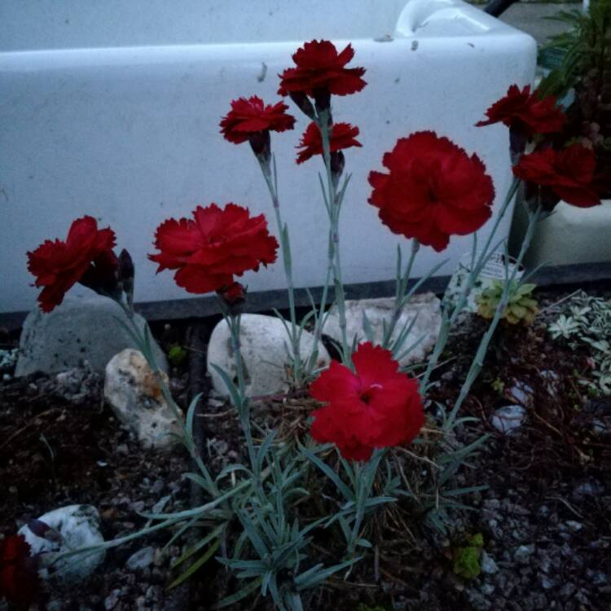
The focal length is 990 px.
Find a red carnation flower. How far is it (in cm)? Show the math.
Pixel: (431, 190)
Endpoints: (371, 172), (490, 208)
Size in the image = sqrt((490 - 371)^2 + (208 - 172)^2) = 124 px
Actual size: about 3.9 cm
Depth = focal length * actual size / size in the image = 990 * 3.9 / 124 = 31.1 cm
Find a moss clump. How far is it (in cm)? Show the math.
Pixel: (468, 558)
Endpoints: (462, 577), (477, 533)
Size in the image = sqrt((477 - 462)^2 + (577 - 533)^2) = 46 px
Actual size: about 1.9 cm
Depth = focal length * actual size / size in the image = 990 * 1.9 / 46 = 40.9 cm
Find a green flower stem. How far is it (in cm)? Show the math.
Pixel: (334, 232)
Endpoints: (324, 110), (346, 364)
Size in the image = sqrt((346 - 324)^2 + (364 - 110)^2) = 255 px
Actual size: about 10.0 cm
Depth = focal length * actual size / size in the image = 990 * 10.0 / 255 = 38.8 cm
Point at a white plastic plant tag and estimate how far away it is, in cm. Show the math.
Pixel: (481, 279)
Endpoints: (443, 296), (514, 259)
Size in the image = sqrt((514 - 443)^2 + (296 - 259)^2) = 80 px
Actual size: about 4.4 cm
Depth = focal length * actual size / size in the image = 990 * 4.4 / 80 = 54.5 cm
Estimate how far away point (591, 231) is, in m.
0.590
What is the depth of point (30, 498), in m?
0.443
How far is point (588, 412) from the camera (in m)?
0.485
